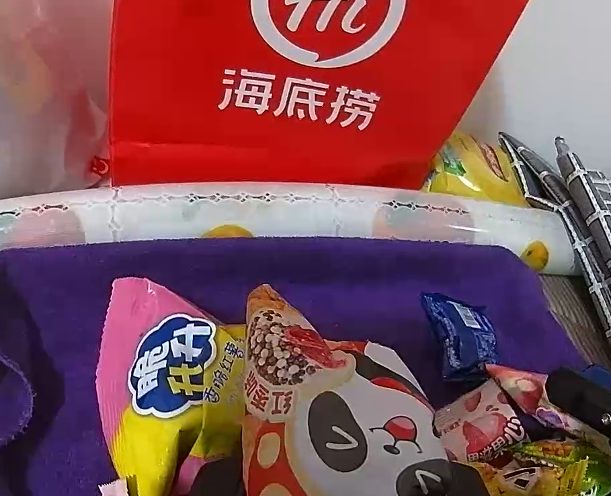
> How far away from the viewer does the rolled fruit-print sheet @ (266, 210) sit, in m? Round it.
0.23 m
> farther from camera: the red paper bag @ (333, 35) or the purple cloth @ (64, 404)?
the red paper bag
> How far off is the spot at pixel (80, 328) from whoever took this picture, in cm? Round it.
18 cm
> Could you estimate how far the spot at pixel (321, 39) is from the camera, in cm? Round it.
21 cm
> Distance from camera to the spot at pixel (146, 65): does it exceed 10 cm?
yep
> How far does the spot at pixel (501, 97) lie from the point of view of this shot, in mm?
403 mm
